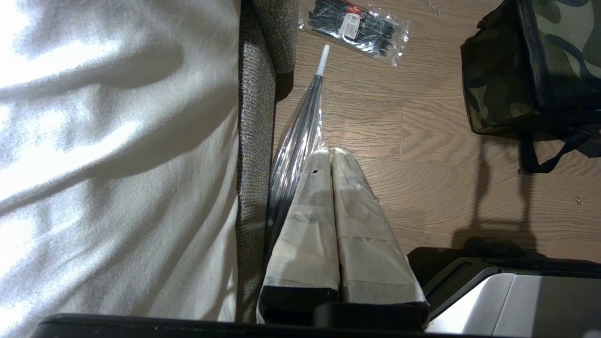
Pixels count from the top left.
| measured depth of the spot at pixel 512,59 (centimeters) | 49 |
| measured distance the spot at pixel 212,271 to the spot at pixel 162,175 (centimeters) | 11 |
| the spot at pixel 212,271 camera distance (centimeters) | 24 |
| deeper of the spot at pixel 236,204 and the spot at pixel 162,175 | spot at pixel 236,204 |
| closer to viewer the spot at pixel 396,15 vs the spot at pixel 204,248 | spot at pixel 204,248 |
| the spot at pixel 61,63 depth (from camera) (centimeters) | 10 |
